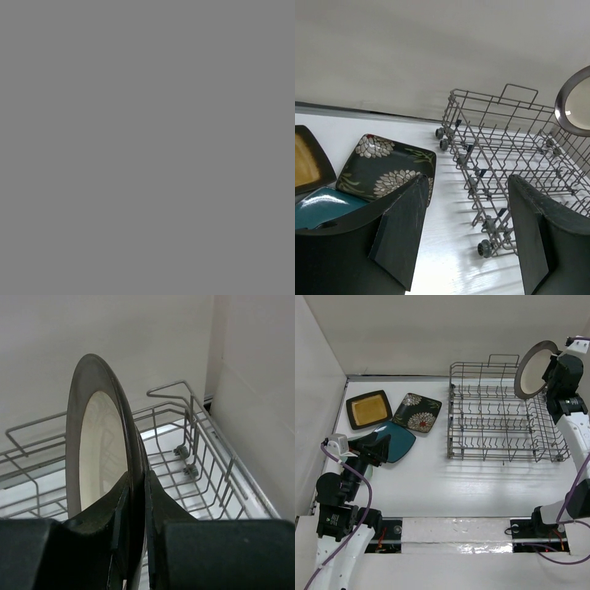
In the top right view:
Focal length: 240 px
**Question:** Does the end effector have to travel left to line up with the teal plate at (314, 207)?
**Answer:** yes

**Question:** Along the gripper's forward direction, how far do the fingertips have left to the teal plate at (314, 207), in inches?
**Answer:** The teal plate at (314, 207) is 4.2 inches ahead.

